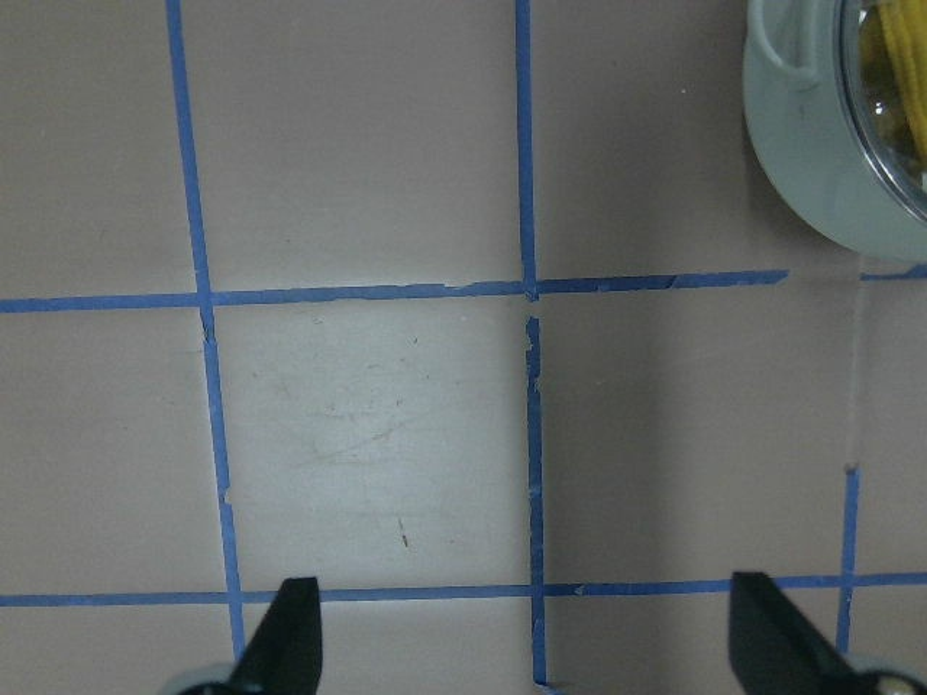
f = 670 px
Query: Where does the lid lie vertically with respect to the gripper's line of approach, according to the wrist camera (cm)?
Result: 21.6 cm up
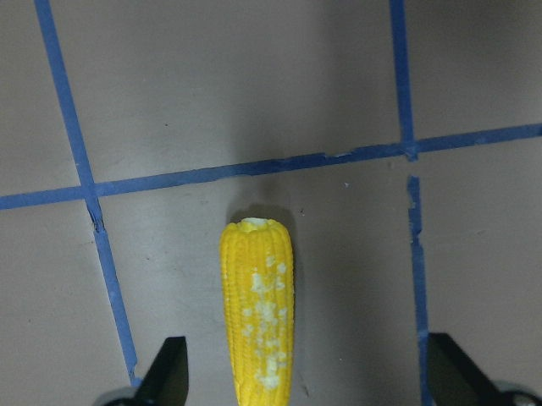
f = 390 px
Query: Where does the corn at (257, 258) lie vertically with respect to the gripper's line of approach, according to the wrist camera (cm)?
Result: 1.1 cm up
